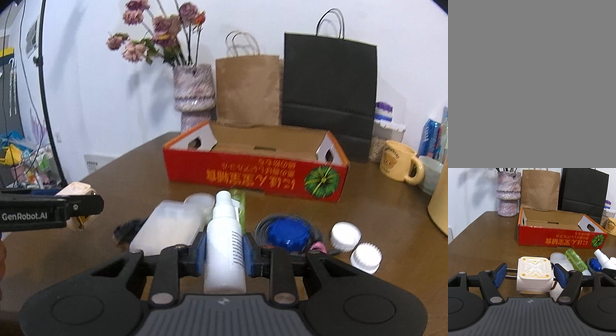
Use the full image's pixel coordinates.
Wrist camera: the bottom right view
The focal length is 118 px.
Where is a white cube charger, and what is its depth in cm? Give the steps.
Pixel: (534, 277)
Edges: (517, 274), (553, 277)
Size in the image = √((553 − 517)² + (277 − 274)²) = 36 px
Actual size ≈ 4.0 cm
Distance from the camera = focal length × actual size / size in the image = 118 × 4.0 / 36 = 13.1 cm
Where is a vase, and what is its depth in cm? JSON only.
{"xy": [509, 199], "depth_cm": 55.7}
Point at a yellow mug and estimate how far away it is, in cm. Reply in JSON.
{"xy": [613, 228], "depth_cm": 53.2}
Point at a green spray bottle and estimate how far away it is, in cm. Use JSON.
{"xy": [575, 260], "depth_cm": 28.8}
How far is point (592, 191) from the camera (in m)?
0.529
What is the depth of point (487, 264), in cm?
28.9
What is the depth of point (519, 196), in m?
0.589
